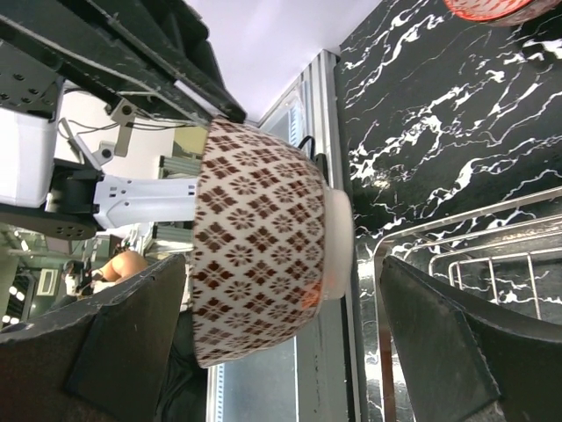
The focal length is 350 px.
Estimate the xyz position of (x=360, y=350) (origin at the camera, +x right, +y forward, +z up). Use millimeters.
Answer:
(101, 453, -179)

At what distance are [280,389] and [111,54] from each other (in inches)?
23.40

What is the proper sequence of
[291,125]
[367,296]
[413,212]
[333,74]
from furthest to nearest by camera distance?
[291,125] → [333,74] → [367,296] → [413,212]

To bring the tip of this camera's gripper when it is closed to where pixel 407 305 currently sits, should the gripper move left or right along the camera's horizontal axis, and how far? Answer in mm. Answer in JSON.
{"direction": "right", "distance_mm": 43}

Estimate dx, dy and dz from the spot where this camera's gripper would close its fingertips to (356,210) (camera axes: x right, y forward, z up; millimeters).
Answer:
(107, 351, 25)

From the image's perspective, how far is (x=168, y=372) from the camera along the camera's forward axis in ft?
3.760

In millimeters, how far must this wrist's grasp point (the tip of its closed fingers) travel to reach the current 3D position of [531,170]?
276

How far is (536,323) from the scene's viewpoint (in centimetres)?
7.4

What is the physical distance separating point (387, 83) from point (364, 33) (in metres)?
0.120

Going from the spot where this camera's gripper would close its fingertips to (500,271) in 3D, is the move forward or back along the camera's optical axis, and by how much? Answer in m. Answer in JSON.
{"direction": "forward", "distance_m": 0.164}

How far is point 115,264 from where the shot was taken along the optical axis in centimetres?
129.0

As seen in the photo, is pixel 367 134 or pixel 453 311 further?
pixel 367 134

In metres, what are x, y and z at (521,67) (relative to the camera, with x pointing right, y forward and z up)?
(0.225, 0.323, 0.140)

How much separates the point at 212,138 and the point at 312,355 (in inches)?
18.95

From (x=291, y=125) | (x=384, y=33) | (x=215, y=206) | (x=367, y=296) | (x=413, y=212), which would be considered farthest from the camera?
(x=291, y=125)

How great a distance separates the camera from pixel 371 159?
0.488 metres

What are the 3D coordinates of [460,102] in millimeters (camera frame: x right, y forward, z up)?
(194, 375, 124)

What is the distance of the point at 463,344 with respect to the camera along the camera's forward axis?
0.079 m

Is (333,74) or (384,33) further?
(333,74)

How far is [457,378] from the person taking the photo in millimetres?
82

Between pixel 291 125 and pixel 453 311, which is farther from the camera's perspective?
pixel 291 125

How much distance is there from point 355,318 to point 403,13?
42.6 cm

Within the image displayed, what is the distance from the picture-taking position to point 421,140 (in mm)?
414

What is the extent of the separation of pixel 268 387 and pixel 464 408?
2.062 ft

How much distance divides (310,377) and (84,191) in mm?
420

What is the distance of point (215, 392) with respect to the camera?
0.844 metres

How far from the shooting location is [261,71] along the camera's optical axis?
70.6cm
